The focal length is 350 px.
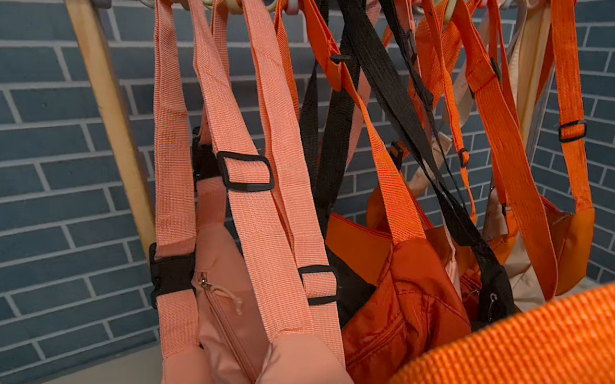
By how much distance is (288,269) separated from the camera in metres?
0.24

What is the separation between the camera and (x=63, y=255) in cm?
56.3

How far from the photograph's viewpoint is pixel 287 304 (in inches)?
9.30

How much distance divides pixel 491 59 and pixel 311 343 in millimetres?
377

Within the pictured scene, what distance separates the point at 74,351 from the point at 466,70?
715 mm

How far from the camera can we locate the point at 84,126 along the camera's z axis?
53.0 centimetres

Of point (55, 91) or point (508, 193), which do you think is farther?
point (55, 91)

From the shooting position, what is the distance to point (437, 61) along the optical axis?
1.504 feet

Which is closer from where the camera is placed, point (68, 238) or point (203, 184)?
point (203, 184)

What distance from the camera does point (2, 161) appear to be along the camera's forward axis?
1.677 feet

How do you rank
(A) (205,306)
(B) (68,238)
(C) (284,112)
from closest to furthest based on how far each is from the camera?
(C) (284,112)
(A) (205,306)
(B) (68,238)

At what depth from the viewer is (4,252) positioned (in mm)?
538

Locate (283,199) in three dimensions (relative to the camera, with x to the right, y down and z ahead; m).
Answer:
(-0.016, 0.007, 0.267)

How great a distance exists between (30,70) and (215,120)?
36.1 centimetres

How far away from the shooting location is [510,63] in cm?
48.0

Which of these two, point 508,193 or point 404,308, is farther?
point 508,193

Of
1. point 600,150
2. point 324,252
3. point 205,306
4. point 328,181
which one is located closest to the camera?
point 324,252

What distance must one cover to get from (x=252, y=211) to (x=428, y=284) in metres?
0.15

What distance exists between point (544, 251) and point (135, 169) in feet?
1.47

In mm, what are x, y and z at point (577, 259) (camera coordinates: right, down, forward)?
(376, 86, 429)

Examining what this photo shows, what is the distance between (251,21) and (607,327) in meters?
0.30

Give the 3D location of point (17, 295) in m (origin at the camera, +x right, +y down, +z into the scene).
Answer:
(-0.404, 0.143, 0.557)

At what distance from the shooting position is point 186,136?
0.35 meters
